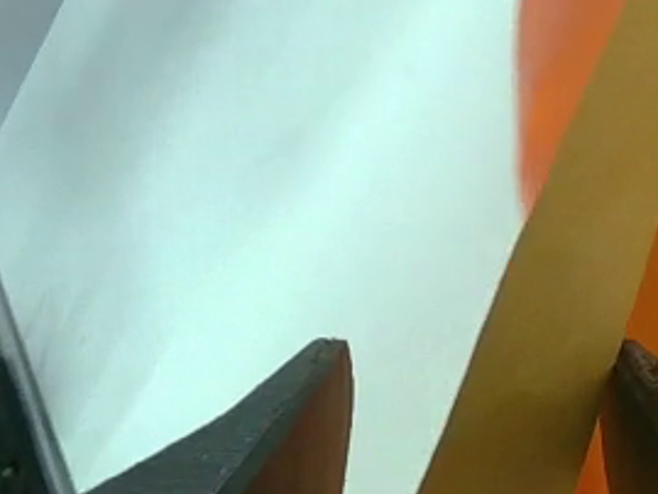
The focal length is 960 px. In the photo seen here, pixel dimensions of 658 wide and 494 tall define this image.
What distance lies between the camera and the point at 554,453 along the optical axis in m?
0.131

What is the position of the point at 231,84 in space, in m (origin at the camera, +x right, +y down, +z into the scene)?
(-0.048, -0.082, 0.495)

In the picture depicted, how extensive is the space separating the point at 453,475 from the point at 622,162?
0.157 ft

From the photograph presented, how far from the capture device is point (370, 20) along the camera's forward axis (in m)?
0.411

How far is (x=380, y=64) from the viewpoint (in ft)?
1.298

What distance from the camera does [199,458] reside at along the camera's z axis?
0.318ft

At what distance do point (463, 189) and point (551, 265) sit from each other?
8.85 inches

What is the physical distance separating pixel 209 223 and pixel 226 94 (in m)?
0.067

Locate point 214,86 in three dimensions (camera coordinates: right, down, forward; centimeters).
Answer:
(-5.8, -8.2, 50.8)

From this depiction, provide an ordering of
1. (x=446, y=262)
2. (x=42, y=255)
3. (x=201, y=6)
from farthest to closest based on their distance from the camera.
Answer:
(x=42, y=255), (x=201, y=6), (x=446, y=262)

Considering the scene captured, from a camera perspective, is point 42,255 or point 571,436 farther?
point 42,255

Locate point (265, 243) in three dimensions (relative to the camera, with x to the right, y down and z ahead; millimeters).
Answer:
(-27, -2, 440)

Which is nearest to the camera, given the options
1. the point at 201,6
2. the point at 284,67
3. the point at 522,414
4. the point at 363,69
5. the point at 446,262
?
the point at 522,414

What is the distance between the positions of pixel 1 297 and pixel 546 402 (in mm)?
589

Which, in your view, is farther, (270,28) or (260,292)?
(270,28)

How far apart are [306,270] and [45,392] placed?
0.246m

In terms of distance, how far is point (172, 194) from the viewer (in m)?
0.516

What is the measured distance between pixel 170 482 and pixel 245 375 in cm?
34.1

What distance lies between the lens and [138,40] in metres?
0.587

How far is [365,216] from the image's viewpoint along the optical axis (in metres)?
0.388

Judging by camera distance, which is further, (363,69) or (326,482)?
(363,69)

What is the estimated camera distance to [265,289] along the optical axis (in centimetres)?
43.2

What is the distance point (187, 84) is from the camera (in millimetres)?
530
